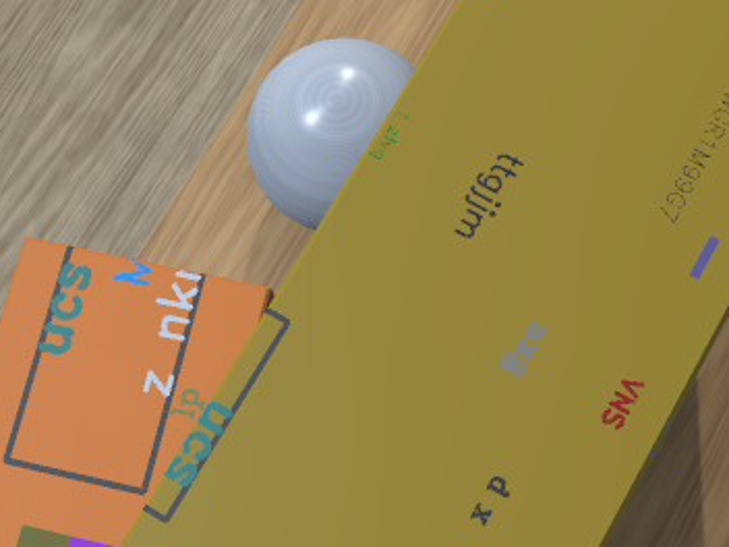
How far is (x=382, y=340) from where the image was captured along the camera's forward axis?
0.754 feet

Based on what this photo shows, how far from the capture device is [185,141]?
149.9 centimetres

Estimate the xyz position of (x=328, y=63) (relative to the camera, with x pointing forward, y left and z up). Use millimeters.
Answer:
(500, 12, 68)

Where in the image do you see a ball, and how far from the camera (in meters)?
[319,121], 0.492 meters

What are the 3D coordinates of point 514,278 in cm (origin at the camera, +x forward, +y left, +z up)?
(23.1, -2.2, -0.1)

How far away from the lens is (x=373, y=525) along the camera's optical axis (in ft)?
0.730

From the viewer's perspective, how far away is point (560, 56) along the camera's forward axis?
241mm

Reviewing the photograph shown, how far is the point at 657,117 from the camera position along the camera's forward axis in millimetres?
237

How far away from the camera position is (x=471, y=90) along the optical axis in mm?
240

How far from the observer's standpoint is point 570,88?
0.785 feet

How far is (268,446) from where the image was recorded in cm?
22.7
